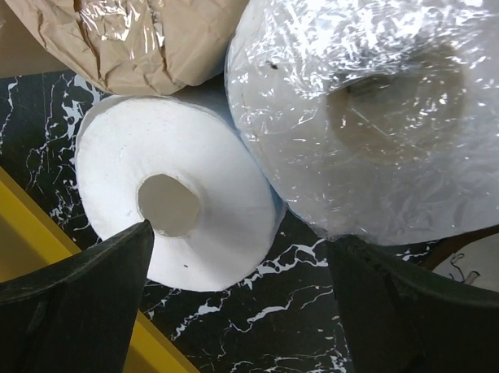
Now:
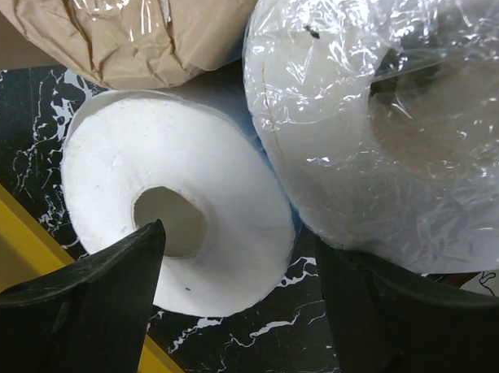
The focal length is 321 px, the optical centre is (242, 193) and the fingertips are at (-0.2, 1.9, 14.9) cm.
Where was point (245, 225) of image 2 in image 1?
[234, 205]
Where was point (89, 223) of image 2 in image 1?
[100, 208]
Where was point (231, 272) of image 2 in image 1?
[223, 249]
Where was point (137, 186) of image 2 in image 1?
[140, 174]
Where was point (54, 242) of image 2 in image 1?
[64, 234]
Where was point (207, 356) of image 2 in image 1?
[208, 342]
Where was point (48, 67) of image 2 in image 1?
[59, 72]
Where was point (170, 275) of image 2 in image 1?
[168, 253]
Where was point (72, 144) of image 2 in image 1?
[85, 138]
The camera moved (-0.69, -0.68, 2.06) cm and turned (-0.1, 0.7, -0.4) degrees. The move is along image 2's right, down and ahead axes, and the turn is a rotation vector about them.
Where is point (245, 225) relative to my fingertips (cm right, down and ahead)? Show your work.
Same point in image 1: (234, 205)
Lens distortion: small
With the camera's turn undone = (234, 205) rotated by (0.1, -0.7, 0.4) degrees = (230, 204)
Parallax in y = 204 - 225 = -21 px
Pixels from centre = 204 - 193 = 11 px
Depth = (focal length * move down - pixels from centre * move ahead) / parallax = (321 * (-0.68) - 11 * 2.06) / (-21) = (-218.28 - 22.66) / (-21) = -240.94 / (-21) = 11.5 cm
Right of the camera = (x - centre x) * depth / focal length = (245 - 242) * 11.5 / 321 = 0.1 cm
Down from the camera = (y - centre y) * depth / focal length = (225 - 193) * 11.5 / 321 = 1.1 cm
Offset = (right, down, depth) - fingertips = (0.1, 1.1, 11.5) - (-0.2, 1.9, 14.9) = (0.3, -0.8, -3.4) cm
Between the fingers? no
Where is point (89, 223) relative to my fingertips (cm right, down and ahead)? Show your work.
Same point in image 1: (100, 208)
Lens distortion: small
With the camera's turn undone = (100, 208) rotated by (0.1, -0.7, 0.4) degrees = (95, 207)
Parallax in y = 207 - 223 = -16 px
Pixels from centre = 207 - 193 = 14 px
Depth = (focal length * move down - pixels from centre * move ahead) / parallax = (321 * (-0.68) - 14 * 2.06) / (-16) = (-218.28 - 28.84) / (-16) = -247.12 / (-16) = 15.4 cm
Right of the camera = (x - centre x) * depth / focal length = (89 - 242) * 15.4 / 321 = -7.3 cm
Down from the camera = (y - centre y) * depth / focal length = (223 - 193) * 15.4 / 321 = 1.4 cm
Offset = (right, down, depth) - fingertips = (-7.3, 1.4, 15.4) - (-0.2, 1.9, 14.9) = (-7.1, -0.5, 0.5) cm
Between the fingers? no
